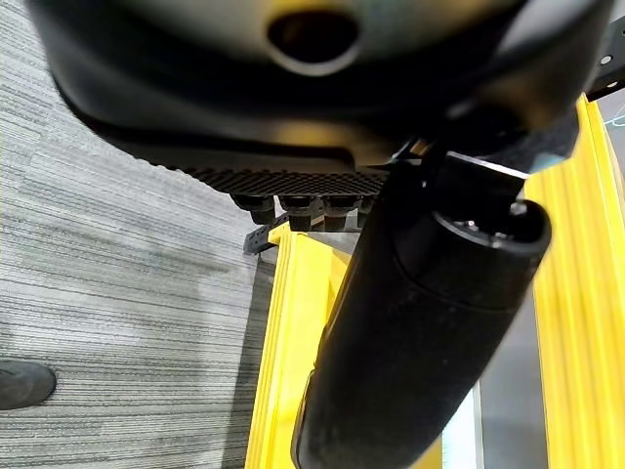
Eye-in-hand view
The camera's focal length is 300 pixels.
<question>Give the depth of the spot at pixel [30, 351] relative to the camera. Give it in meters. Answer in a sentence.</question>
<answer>The spot at pixel [30, 351] lies at roughly 0.436 meters from the camera.</answer>
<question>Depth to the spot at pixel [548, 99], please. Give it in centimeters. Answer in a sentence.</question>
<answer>The camera is separated from the spot at pixel [548, 99] by 4.8 centimeters.</answer>
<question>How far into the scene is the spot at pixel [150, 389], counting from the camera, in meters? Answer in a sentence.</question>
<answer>From where the picture was taken, the spot at pixel [150, 389] is about 0.517 meters away.</answer>
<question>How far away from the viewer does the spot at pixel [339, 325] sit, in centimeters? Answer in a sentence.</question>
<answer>In camera coordinates, the spot at pixel [339, 325] has a depth of 7.3 centimeters.</answer>
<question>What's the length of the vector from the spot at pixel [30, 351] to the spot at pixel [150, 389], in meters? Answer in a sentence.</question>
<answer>The distance from the spot at pixel [30, 351] to the spot at pixel [150, 389] is 0.183 meters.</answer>
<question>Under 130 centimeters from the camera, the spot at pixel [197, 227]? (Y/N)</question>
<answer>Y</answer>
